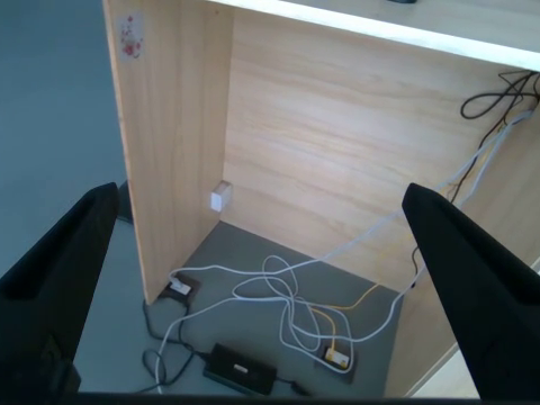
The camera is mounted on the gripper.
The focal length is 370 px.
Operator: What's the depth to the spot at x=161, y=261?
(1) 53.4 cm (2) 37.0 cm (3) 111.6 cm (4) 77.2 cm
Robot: 3
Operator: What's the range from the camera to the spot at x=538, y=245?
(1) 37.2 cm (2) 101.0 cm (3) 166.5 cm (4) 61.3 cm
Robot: 4
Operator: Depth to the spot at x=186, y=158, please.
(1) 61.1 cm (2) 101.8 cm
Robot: 2
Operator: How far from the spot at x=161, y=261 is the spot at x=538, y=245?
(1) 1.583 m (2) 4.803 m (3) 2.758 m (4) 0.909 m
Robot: 4
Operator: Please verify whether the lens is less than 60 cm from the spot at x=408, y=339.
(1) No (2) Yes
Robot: 1
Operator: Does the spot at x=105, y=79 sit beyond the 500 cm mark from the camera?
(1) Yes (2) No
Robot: 2
